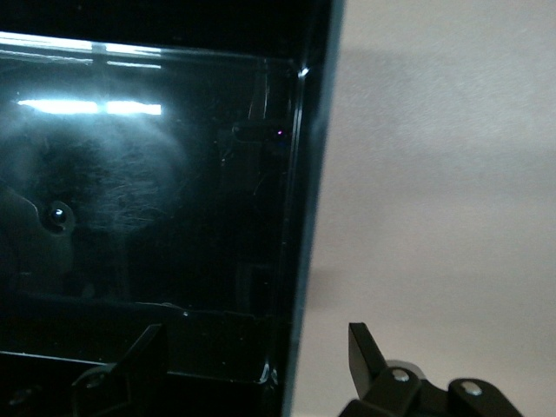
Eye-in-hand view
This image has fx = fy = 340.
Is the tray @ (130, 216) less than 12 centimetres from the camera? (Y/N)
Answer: N.
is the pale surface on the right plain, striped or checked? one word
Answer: Plain
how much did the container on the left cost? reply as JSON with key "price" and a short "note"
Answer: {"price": null, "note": "can't tell the price from the photo"}
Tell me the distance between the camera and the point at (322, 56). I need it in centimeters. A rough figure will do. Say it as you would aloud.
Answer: Eleven centimetres.
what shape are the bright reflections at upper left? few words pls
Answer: long thin horizontal bars
